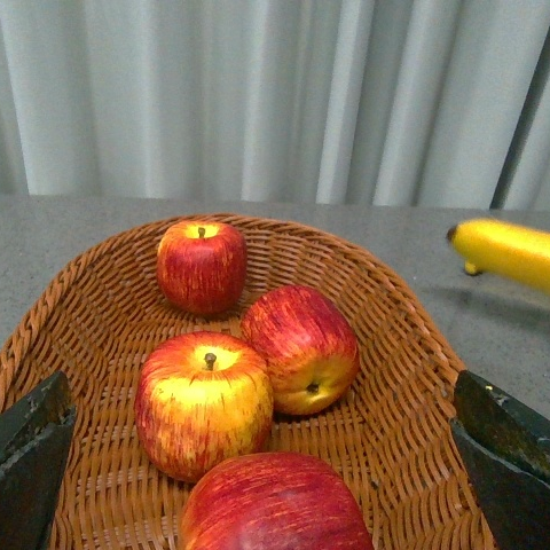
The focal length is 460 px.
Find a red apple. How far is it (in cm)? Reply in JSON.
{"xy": [264, 501], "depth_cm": 15.6}
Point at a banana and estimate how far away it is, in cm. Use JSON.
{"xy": [531, 257], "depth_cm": 34.1}
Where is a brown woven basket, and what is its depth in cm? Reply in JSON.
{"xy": [93, 327], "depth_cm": 31.8}
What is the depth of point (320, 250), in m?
0.369
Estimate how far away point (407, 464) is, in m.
0.227
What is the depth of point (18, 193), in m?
0.677
